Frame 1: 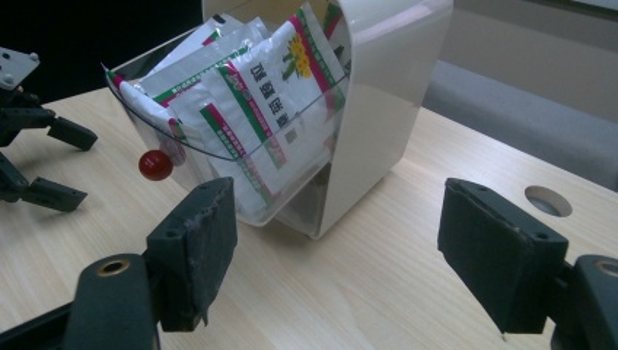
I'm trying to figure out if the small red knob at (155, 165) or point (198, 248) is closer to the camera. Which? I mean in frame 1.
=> point (198, 248)
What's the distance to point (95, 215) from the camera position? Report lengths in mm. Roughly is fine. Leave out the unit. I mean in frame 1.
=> 291
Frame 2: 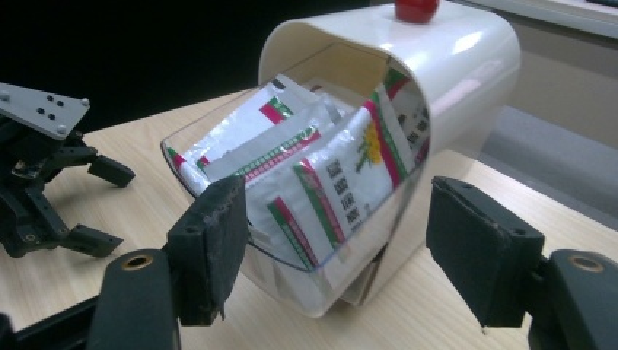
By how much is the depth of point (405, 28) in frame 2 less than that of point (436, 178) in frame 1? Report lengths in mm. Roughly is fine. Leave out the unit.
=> 193
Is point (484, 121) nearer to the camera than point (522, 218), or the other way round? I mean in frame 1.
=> point (522, 218)
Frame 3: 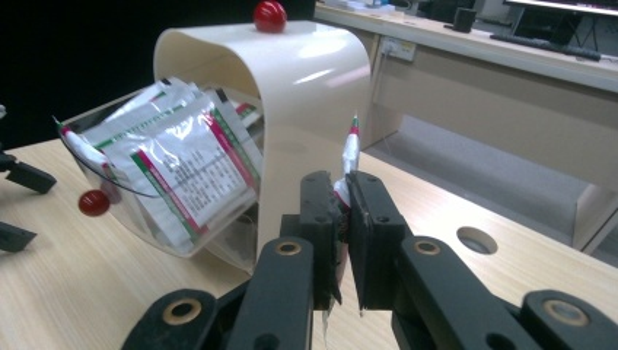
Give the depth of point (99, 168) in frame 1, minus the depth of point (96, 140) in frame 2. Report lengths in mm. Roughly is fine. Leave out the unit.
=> -75
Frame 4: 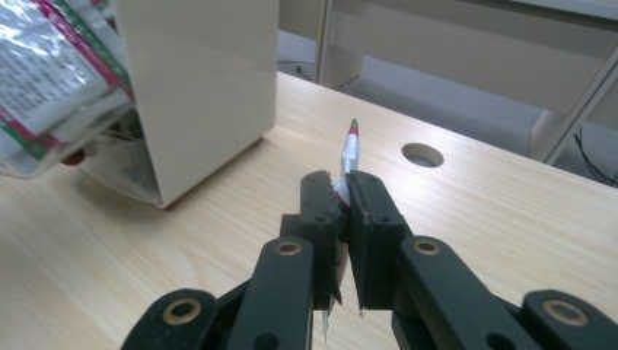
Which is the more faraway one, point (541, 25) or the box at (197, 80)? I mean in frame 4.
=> point (541, 25)
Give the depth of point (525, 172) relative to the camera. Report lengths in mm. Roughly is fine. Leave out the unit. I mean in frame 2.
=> 1563
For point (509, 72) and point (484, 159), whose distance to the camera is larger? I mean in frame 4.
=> point (509, 72)
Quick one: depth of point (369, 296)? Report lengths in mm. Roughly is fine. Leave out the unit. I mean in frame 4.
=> 80
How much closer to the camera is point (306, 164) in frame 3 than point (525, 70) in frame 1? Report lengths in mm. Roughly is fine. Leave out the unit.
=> 1015
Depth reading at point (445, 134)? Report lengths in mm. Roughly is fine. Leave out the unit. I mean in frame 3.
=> 2272
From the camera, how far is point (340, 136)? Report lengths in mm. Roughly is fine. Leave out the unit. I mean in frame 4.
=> 386
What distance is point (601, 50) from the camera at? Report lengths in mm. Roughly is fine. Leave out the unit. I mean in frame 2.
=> 1102
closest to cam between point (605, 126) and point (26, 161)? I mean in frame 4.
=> point (26, 161)
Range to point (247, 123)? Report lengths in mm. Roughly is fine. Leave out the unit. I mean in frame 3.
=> 252
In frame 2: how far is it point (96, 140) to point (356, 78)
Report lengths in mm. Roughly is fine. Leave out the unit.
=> 354
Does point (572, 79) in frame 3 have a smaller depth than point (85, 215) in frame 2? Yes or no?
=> No.
